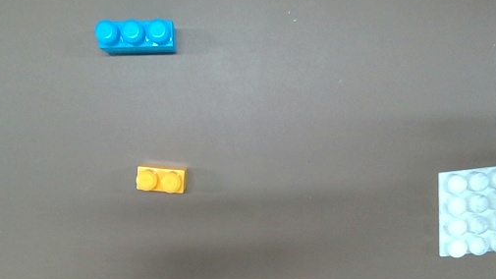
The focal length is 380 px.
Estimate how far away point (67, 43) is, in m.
0.510
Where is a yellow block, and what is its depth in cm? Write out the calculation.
Location: (153, 179)
Edge pixels: (136, 178), (184, 180)
Size in pixels = sqrt((184 - 136)^2 + (180 - 178)^2) = 48 px
True size: about 6.3 cm
Distance = focal length * true size / size in pixels = 380 * 6.3 / 48 = 49.9 cm
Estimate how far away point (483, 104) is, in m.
0.529
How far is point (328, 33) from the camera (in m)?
0.510
